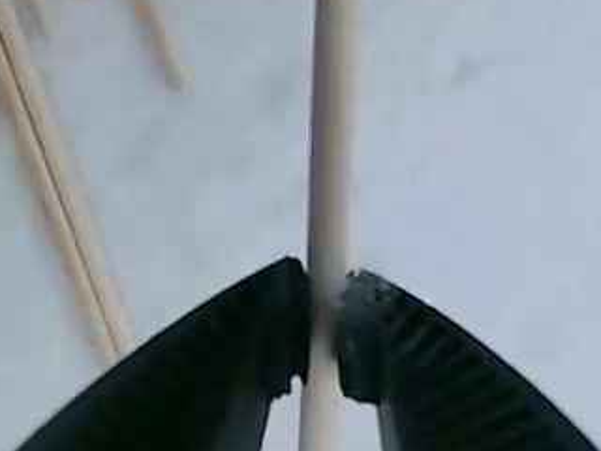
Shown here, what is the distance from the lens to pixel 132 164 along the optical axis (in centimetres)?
24.7

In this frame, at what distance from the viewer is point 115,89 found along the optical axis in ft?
0.790

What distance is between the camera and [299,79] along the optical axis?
263 mm

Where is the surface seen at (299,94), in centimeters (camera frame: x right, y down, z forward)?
(0.0, -4.1, 26.4)

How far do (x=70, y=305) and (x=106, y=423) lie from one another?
157 mm

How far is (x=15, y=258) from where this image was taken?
0.792 ft

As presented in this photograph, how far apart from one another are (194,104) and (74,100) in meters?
0.034

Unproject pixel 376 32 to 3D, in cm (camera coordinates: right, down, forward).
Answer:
(2.5, -6.2, 27.1)

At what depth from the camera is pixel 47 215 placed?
0.788 feet

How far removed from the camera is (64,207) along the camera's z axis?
0.789 ft

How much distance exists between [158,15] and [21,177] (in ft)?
0.192

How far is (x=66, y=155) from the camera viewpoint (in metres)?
0.238

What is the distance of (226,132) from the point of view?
0.846ft

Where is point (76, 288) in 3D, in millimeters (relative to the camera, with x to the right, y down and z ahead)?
(-63, 17, 247)

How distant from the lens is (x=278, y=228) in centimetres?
26.8
